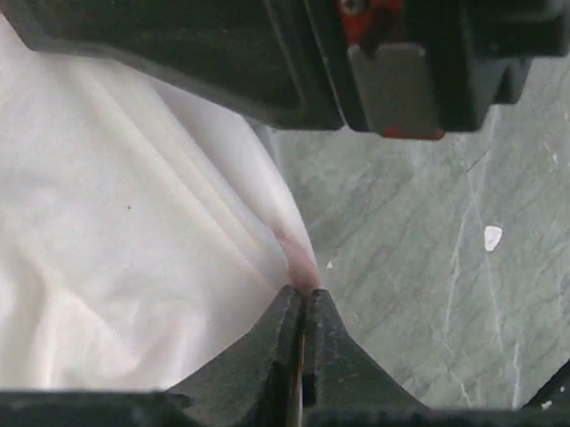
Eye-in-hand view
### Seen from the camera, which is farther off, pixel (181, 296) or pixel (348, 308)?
Pixel (348, 308), it's more distant.

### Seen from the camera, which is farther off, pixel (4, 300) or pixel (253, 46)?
Pixel (4, 300), it's more distant.

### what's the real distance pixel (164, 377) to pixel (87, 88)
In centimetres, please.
My estimate is 8.5 centimeters.

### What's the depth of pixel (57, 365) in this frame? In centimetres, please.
I'd say 16.1 centimeters.

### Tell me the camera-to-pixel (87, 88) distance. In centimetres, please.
15.5 centimeters from the camera.

